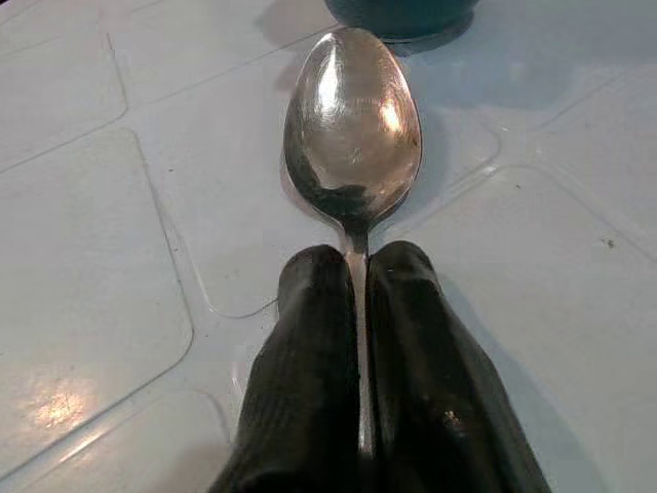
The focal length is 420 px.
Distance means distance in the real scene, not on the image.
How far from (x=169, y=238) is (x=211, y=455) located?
0.062 metres

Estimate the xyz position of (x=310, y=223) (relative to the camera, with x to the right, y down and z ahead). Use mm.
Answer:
(-5, -5, 120)

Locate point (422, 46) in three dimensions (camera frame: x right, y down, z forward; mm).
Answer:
(37, -76, 161)

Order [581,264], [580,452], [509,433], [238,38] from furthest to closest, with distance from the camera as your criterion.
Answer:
[238,38], [581,264], [580,452], [509,433]

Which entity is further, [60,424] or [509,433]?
[60,424]

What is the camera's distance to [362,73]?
0.122m

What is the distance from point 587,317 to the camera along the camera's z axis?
0.324 feet

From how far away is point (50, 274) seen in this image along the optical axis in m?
0.120

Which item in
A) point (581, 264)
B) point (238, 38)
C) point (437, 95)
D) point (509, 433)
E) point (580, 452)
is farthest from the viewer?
point (238, 38)

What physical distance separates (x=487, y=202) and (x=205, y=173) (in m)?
0.088

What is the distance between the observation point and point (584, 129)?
0.131m

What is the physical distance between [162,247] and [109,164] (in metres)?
0.046

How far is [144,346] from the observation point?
0.105 metres

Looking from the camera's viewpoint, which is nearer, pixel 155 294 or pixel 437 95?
pixel 155 294

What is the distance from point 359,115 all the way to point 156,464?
0.102 m

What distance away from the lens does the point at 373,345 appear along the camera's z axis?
8.5 centimetres

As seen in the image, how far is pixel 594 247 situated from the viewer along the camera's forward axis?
0.109 meters

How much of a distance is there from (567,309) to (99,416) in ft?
0.374

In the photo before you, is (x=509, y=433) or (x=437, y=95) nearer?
(x=509, y=433)

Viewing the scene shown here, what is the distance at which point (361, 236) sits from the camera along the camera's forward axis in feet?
0.395

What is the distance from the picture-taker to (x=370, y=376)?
3.42 inches

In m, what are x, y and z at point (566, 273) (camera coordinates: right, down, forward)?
(0.061, 0.008, 0.106)

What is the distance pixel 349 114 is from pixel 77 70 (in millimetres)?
134
